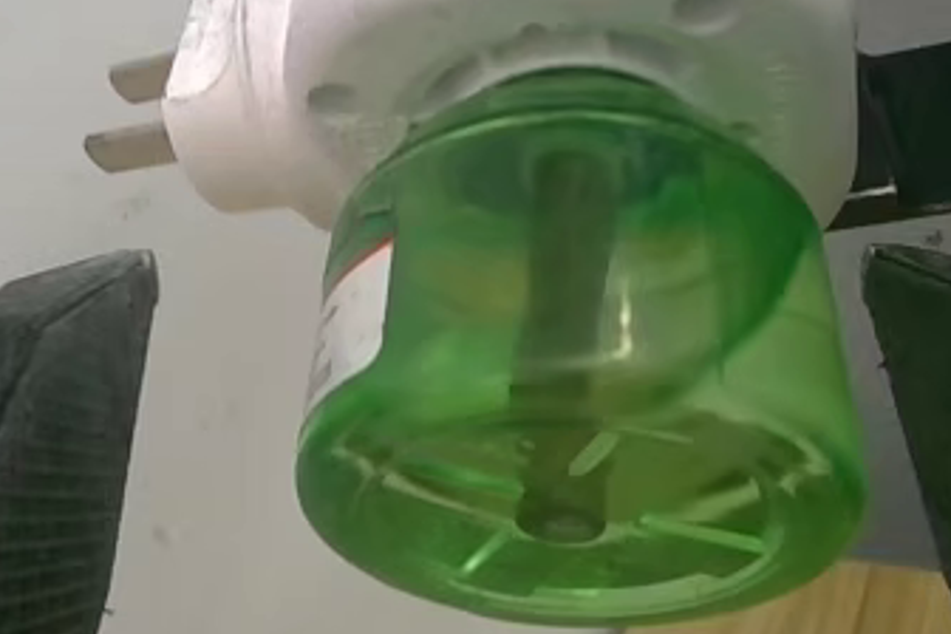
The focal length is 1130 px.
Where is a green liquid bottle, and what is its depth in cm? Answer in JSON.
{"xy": [581, 417], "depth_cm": 8.0}
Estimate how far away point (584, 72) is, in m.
0.094
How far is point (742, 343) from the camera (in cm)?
8.4
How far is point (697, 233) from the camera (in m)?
0.086
